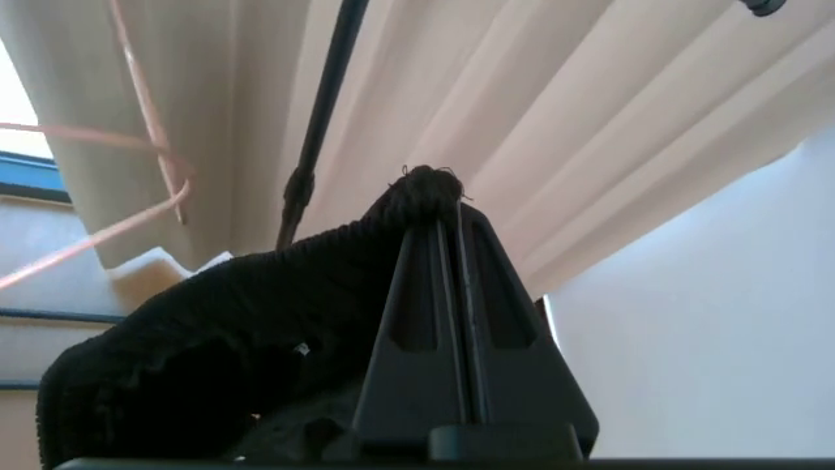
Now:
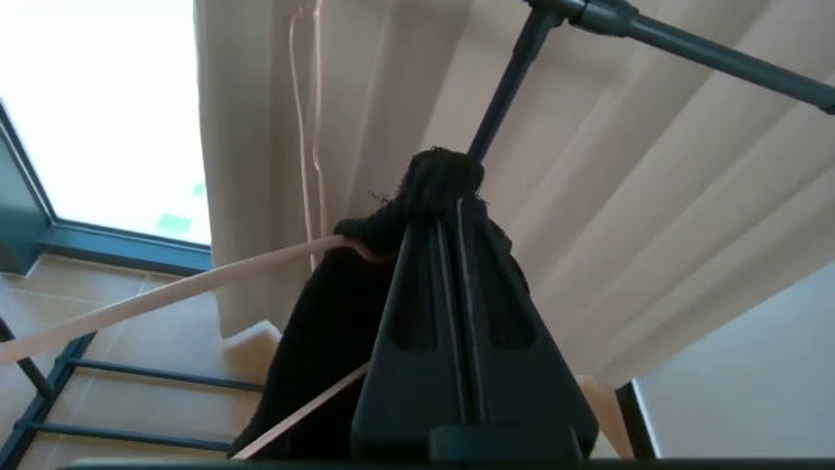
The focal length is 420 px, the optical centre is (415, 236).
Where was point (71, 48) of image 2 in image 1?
out of view
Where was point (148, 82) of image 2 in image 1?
out of view
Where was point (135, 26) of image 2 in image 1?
out of view
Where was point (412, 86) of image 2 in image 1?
out of view
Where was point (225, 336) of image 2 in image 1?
[108, 266]
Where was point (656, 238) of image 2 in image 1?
[574, 157]
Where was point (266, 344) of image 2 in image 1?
[162, 271]
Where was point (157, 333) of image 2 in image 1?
[21, 267]
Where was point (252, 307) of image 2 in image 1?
[137, 235]
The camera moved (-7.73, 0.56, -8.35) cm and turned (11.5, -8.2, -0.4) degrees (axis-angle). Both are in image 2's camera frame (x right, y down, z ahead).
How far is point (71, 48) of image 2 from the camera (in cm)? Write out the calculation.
In image 1: out of view, so can't triangulate
Depth by eye ≈ 97.3 cm
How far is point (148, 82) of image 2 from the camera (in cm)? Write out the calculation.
In image 1: out of view, so can't triangulate
Depth by eye ≈ 103.4 cm
